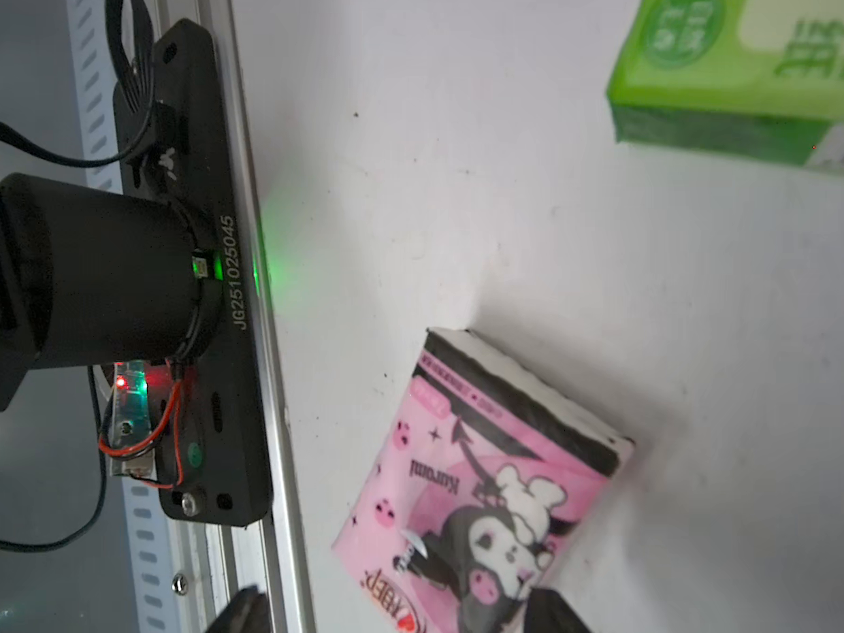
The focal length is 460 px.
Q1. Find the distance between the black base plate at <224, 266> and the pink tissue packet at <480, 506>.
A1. approx. 13.2 centimetres

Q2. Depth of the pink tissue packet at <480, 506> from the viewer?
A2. approx. 10.7 centimetres

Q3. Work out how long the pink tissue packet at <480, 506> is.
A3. approx. 7.2 centimetres

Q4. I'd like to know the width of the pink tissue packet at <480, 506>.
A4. approx. 4.9 centimetres

